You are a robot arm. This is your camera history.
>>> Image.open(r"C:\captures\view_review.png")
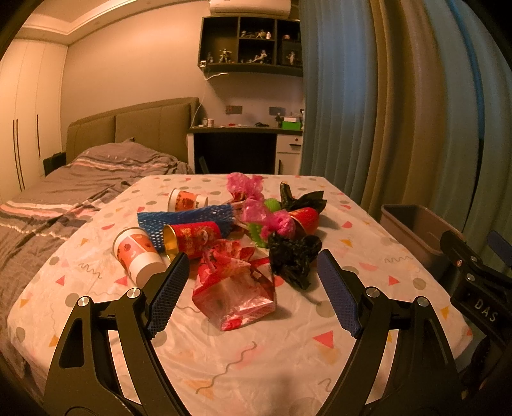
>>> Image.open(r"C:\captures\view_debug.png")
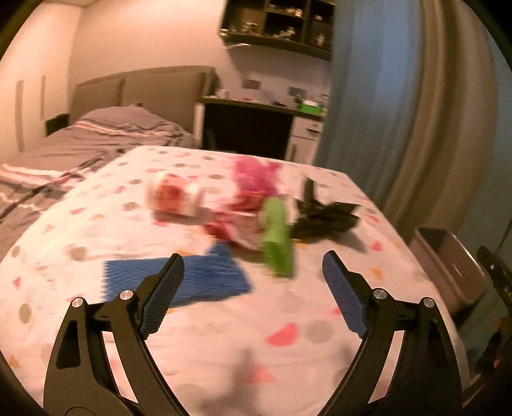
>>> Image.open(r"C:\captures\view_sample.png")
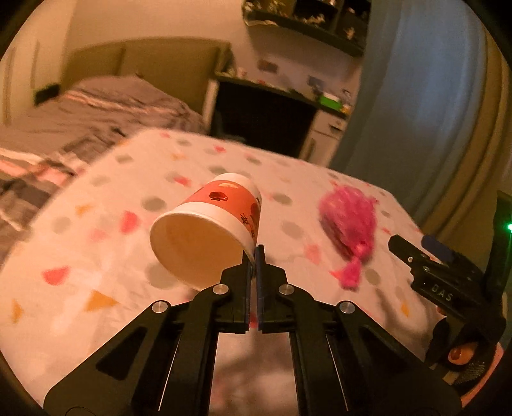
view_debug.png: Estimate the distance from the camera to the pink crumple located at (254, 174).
36.2 cm
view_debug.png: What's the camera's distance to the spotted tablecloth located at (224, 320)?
17.5 cm
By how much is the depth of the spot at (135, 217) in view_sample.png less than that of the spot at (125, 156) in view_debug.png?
31.8 cm
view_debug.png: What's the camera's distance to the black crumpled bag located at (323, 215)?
30.5 cm
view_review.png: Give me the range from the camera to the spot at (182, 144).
167.6 cm
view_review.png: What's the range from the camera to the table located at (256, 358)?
16.2 cm
